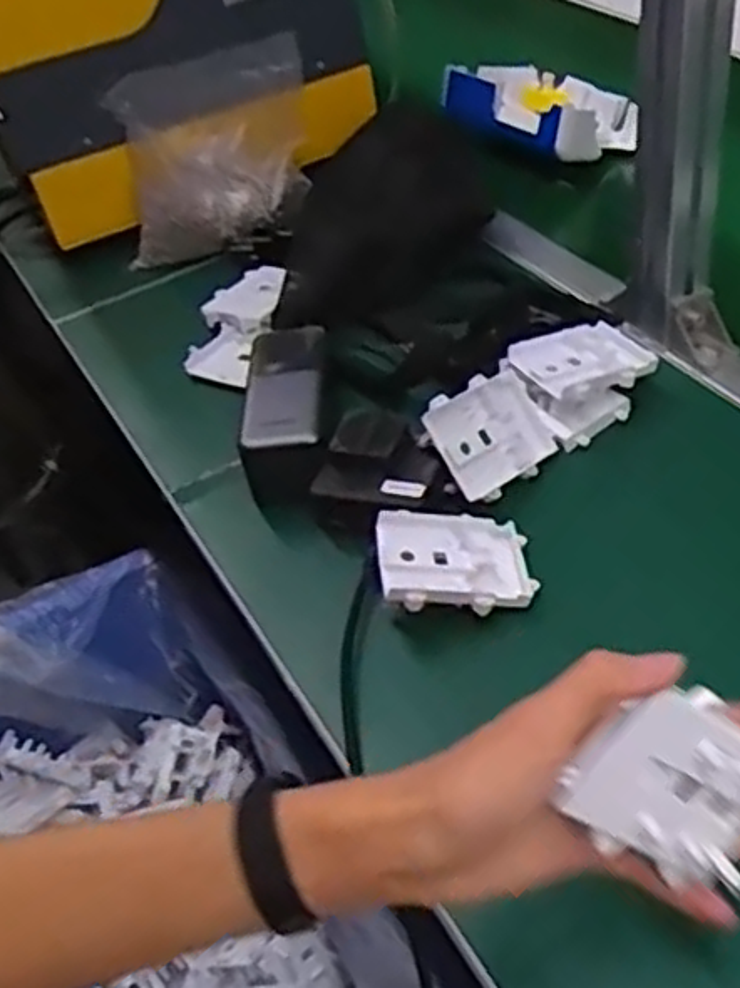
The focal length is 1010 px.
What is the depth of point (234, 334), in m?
0.789
